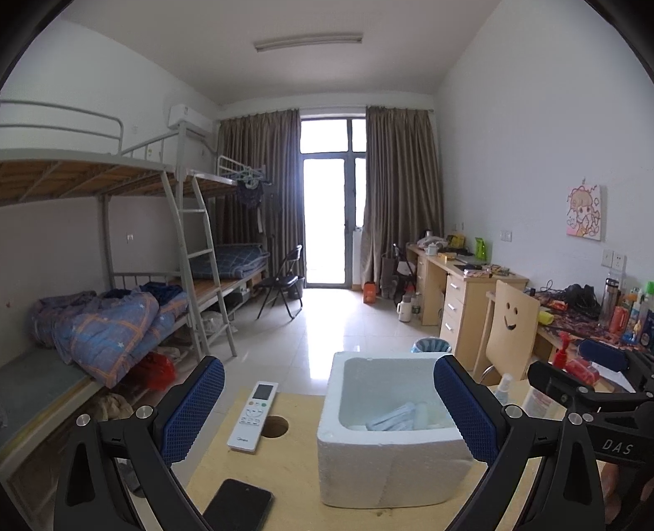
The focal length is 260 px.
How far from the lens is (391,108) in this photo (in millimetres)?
3166

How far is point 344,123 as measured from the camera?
135.53 inches

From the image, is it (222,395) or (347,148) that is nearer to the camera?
(222,395)

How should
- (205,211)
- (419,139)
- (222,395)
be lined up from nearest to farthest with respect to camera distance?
(222,395)
(205,211)
(419,139)

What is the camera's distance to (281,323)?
8.547 feet

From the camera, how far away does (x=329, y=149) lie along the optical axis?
3.531 meters

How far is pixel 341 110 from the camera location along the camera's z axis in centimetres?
329.2

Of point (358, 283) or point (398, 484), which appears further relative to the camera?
point (358, 283)

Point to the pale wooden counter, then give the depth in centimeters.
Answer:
(285,467), 29.2 centimeters

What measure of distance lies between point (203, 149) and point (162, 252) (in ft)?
5.636

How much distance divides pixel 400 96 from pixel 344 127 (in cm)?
102.0

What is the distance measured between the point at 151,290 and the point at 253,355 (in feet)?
3.187

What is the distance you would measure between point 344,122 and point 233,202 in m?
2.054

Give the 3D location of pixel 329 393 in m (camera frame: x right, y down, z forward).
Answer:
(0.003, 0.143, 0.262)

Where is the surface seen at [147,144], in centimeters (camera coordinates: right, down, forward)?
(-136.7, -95.6, 143.9)

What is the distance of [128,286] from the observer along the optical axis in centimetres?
184.9

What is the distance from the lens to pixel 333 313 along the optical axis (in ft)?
9.410

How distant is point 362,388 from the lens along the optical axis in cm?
34.3
